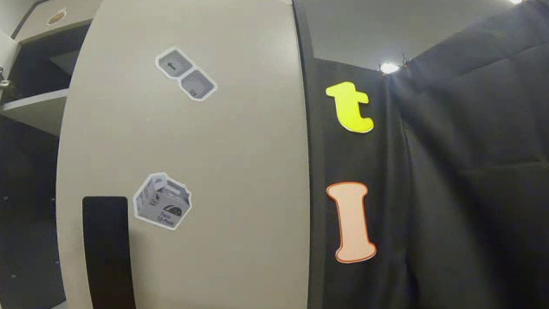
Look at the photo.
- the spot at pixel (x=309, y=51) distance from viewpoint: 36.5 cm
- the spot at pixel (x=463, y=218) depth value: 76.2 cm
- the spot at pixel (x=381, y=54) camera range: 134.4 cm
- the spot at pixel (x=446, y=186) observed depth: 86.8 cm
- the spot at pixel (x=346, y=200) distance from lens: 96.4 cm
